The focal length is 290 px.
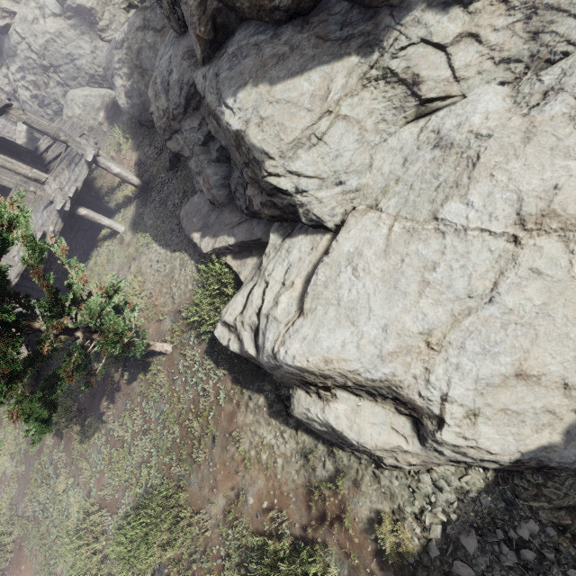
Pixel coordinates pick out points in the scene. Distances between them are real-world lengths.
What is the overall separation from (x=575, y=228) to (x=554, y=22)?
279cm

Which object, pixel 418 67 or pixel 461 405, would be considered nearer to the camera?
pixel 461 405

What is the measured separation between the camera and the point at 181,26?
7527mm

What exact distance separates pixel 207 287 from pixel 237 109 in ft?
15.1

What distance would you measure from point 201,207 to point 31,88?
68.3 ft

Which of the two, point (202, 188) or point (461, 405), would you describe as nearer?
point (461, 405)

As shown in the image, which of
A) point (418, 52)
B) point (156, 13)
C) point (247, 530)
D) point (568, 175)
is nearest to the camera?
point (568, 175)

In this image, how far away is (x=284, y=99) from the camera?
4762mm

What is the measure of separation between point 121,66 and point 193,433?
16.3m

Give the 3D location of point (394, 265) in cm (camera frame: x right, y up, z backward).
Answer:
(150, 32, -404)

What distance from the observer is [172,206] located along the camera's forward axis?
11.4m

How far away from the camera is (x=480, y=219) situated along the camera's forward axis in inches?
144

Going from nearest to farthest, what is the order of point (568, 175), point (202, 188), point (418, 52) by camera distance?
1. point (568, 175)
2. point (418, 52)
3. point (202, 188)

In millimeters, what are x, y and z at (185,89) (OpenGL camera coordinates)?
(-2664, 5176, -7512)

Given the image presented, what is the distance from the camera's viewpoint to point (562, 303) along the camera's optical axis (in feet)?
11.2

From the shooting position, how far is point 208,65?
5746mm

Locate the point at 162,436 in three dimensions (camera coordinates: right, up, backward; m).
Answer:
(-3.47, -4.09, -7.95)

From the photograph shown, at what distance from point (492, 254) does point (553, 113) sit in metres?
1.77

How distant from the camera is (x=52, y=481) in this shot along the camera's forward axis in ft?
33.9

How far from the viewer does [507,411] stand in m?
3.65

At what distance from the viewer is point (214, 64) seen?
557 centimetres

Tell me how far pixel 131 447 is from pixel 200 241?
21.0ft

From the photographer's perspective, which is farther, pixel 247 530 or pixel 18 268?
pixel 18 268
